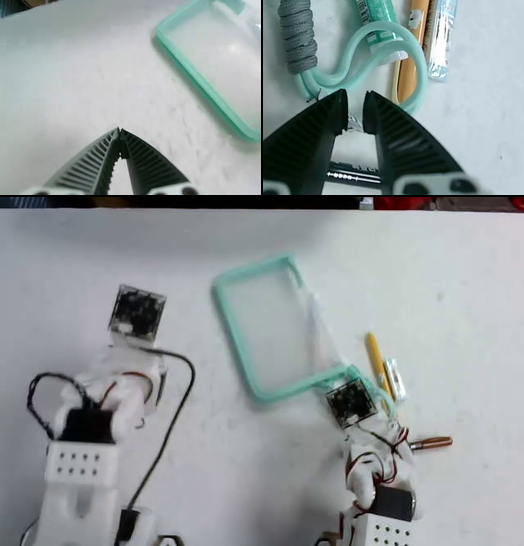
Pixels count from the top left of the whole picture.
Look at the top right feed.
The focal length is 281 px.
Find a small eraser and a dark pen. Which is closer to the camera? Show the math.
Small eraser: at (439, 33), depth ≈ 17.3 cm
Dark pen: at (355, 172), depth ≈ 13.8 cm
Comparison: 13.8 < 17.3
Closer: dark pen
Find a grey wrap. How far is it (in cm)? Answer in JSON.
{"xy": [297, 33], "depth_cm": 12.7}
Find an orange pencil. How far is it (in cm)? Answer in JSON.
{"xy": [420, 4], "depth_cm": 17.5}
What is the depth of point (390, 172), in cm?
8.4
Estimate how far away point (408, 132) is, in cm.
10.3
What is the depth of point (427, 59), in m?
0.167
